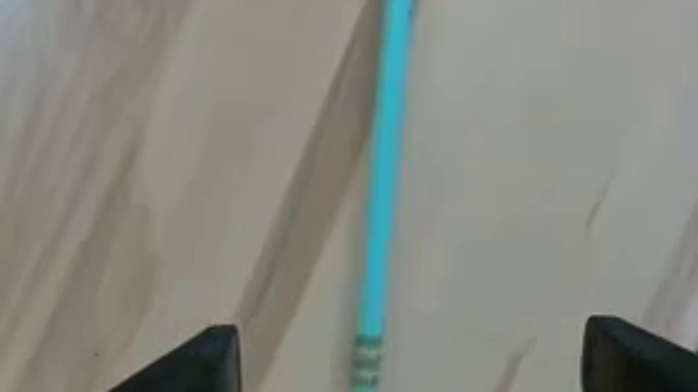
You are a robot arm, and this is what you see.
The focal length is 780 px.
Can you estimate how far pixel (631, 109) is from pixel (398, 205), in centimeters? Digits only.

7.9

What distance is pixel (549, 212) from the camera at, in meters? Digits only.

0.239

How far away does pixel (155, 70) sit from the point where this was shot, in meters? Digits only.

0.215

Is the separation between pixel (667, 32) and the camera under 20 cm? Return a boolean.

false

